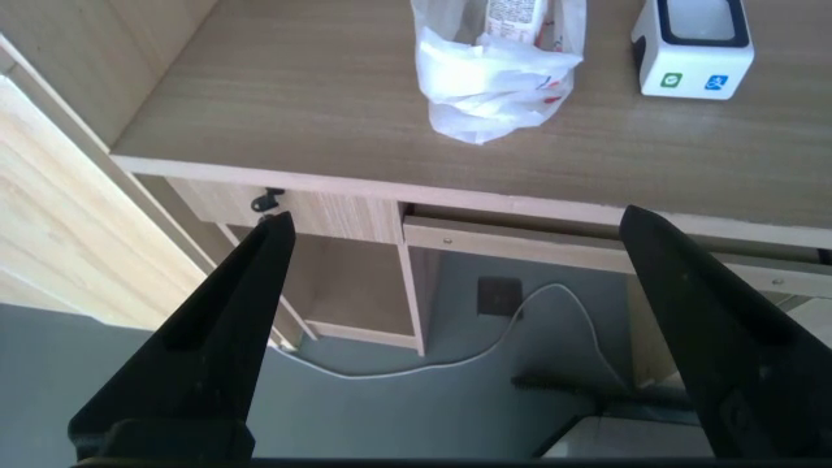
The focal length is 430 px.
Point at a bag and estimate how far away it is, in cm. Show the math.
Location: (495, 83)
Edges: (417, 72), (572, 72)
Apparent size = 572 - 417 = 155 px
Physical size ≈ 14.6 cm
Depth = focal length · physical size / apparent size = 430 · 14.6 / 155 = 40.5 cm
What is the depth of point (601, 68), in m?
0.483
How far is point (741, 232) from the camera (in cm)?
39.1
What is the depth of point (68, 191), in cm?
49.2
